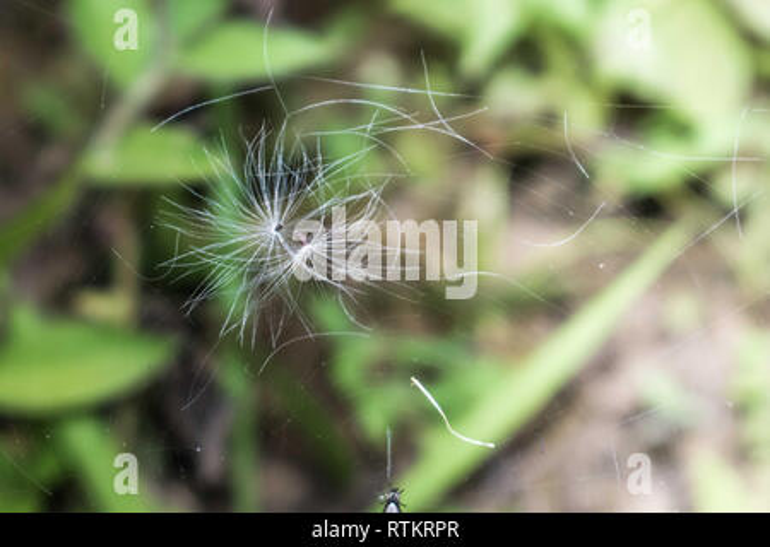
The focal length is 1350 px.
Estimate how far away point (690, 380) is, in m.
0.217
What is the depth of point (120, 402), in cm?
20.8
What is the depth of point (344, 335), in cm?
21.1
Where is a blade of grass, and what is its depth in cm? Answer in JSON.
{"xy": [534, 380], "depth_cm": 21.1}
